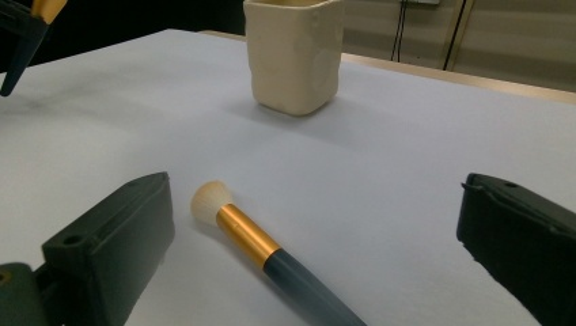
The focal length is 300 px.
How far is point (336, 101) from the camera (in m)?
0.346
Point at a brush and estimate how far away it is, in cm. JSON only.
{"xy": [215, 209], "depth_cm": 18.6}
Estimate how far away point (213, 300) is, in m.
0.160
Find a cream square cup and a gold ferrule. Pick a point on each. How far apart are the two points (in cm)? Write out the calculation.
Cream square cup: pixel (295, 27), depth ≈ 25.6 cm
Gold ferrule: pixel (258, 246), depth ≈ 16.7 cm
Difference across the image ≈ 16.6 cm
Depth difference = 25.6 - 16.7 = 8.9 cm
Straight-line distance = sqrt(difference across the image^2 + depth difference^2) = sqrt(16.6^2 + 8.9^2) = 18.8 cm
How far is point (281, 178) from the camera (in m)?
0.239
